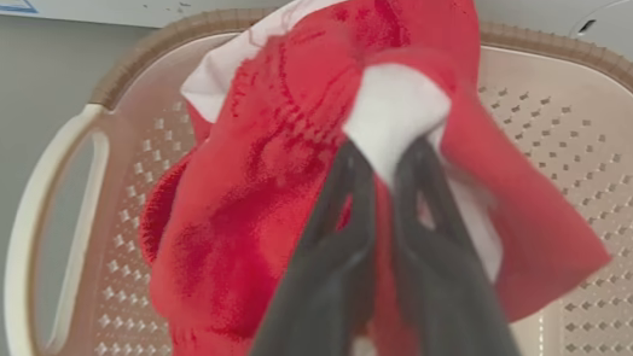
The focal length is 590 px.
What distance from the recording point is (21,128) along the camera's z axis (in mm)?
456

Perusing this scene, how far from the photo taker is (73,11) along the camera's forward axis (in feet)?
1.415

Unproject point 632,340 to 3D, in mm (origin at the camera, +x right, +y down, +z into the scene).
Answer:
(168, 88, 305)

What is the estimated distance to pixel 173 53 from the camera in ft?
1.034

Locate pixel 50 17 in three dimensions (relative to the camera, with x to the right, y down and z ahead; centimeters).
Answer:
(-19.0, -11.6, 44.3)

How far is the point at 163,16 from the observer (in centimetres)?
41.8

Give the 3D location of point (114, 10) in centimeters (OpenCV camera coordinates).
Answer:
(-13.8, -11.6, 41.9)

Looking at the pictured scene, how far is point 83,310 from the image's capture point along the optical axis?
296mm

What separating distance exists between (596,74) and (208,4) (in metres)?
0.248

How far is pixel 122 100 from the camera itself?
308mm

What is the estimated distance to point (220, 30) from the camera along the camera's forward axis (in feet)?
1.020

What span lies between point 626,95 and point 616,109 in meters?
0.011

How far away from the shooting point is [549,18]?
360 millimetres

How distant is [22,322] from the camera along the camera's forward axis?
0.250m

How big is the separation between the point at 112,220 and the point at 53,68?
0.649ft
